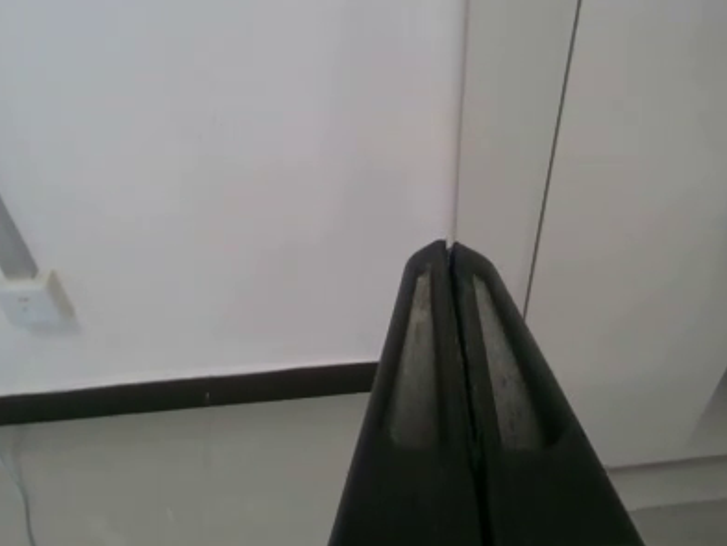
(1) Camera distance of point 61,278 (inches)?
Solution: About 28.3 in from the camera.
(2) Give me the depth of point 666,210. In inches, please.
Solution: About 16.5 in.
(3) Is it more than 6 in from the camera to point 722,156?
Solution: Yes.
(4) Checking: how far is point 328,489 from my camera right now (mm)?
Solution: 785 mm from the camera.
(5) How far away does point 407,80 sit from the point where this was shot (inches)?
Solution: Point 407,80 sits about 23.7 in away.
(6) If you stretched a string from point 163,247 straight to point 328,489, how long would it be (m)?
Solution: Around 0.370 m.
